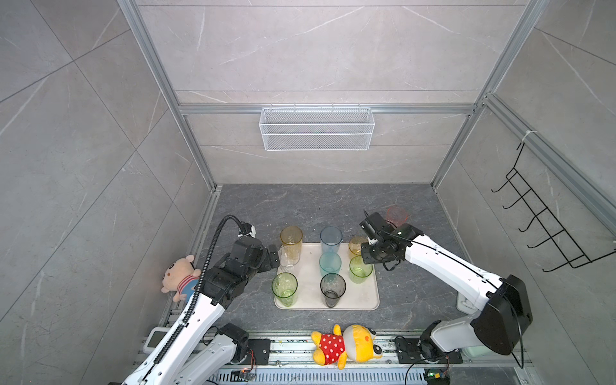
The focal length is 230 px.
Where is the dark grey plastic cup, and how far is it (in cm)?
(333, 286), 71.9 cm
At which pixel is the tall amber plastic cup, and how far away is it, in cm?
(291, 245), 86.0 cm
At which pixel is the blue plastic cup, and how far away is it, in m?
(331, 235), 0.903 m
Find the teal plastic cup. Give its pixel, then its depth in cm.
(329, 262), 91.7 cm
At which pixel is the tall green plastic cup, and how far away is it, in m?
(284, 289), 0.851 m
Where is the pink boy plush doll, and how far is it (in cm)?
(175, 278), 84.1 cm
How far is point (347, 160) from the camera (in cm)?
116.8
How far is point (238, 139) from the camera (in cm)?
106.3
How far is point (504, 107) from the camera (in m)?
0.821
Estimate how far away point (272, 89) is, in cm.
89.4
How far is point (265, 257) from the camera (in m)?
0.666
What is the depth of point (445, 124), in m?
1.012
